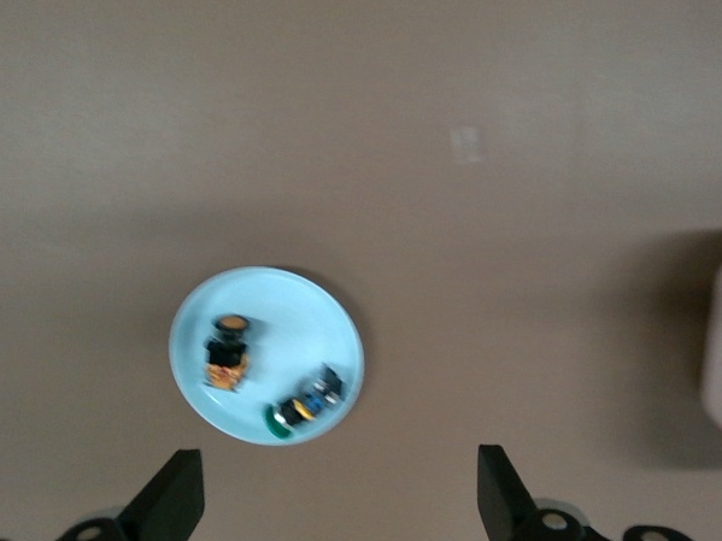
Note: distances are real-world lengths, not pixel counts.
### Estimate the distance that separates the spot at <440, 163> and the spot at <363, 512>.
380 millimetres

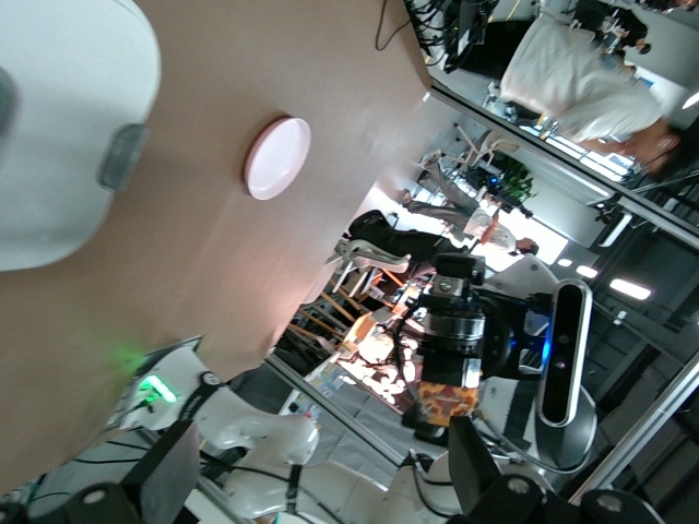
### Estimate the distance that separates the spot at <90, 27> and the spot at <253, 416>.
832 millimetres

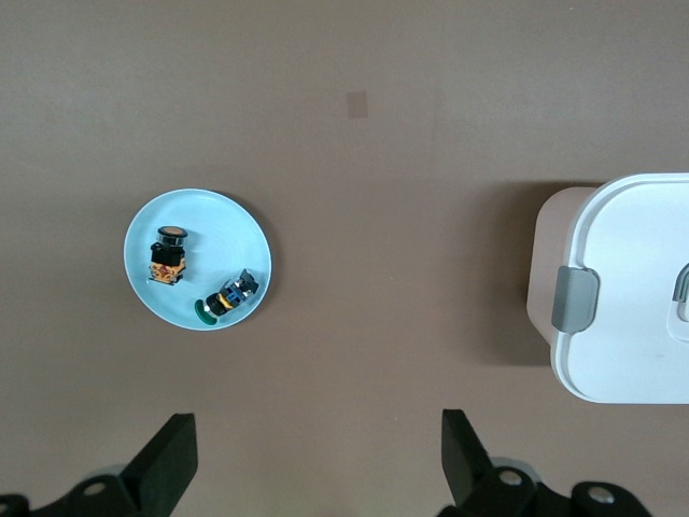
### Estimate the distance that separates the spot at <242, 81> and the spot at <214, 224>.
175 millimetres

